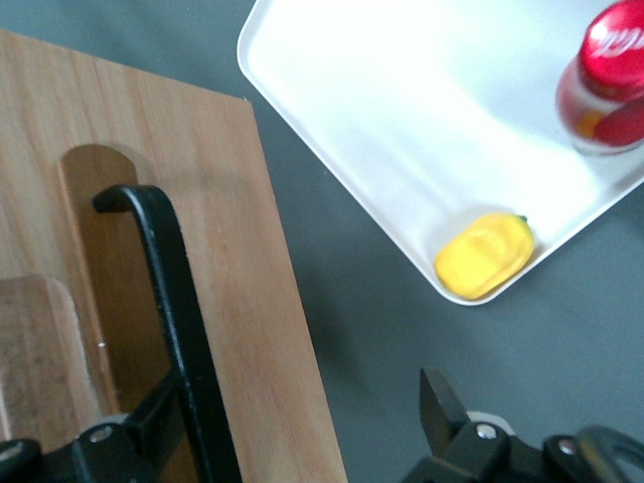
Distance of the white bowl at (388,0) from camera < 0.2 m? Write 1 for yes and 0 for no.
No white bowl in view.
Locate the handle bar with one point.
(177,302)
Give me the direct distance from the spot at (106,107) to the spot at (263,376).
Approx. 0.148 m.
